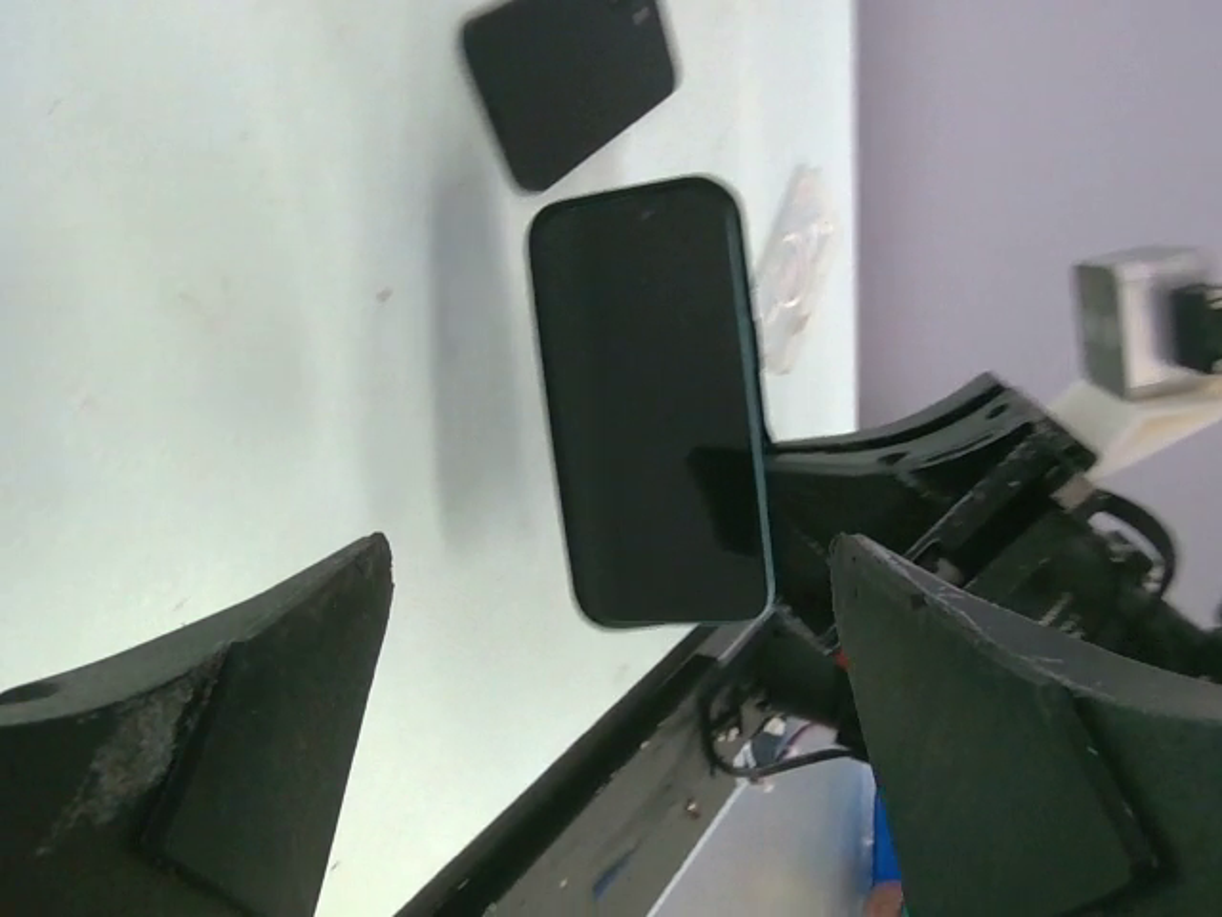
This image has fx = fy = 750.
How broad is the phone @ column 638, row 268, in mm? about 70 millimetres
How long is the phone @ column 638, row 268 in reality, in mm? about 142 millimetres
